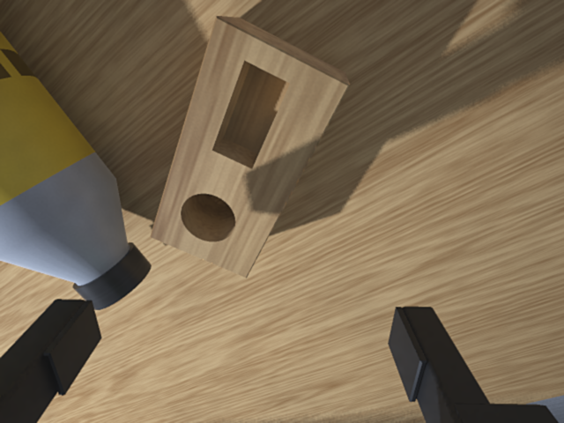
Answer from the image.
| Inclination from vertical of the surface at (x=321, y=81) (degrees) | 90 |
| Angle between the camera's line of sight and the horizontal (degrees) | 60 |
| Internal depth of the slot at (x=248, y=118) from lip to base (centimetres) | 1.5 |
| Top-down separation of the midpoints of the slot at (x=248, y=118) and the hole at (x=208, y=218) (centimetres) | 4.2 |
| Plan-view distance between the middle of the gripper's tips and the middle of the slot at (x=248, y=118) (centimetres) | 5.6 |
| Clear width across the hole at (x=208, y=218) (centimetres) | 2.2 |
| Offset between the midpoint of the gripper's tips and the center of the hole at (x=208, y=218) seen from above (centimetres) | 2.7 |
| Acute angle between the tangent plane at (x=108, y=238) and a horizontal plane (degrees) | 76 |
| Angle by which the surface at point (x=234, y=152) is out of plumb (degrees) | 0 |
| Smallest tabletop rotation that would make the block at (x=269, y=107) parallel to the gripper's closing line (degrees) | 67 |
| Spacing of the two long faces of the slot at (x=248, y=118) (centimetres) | 1.5 |
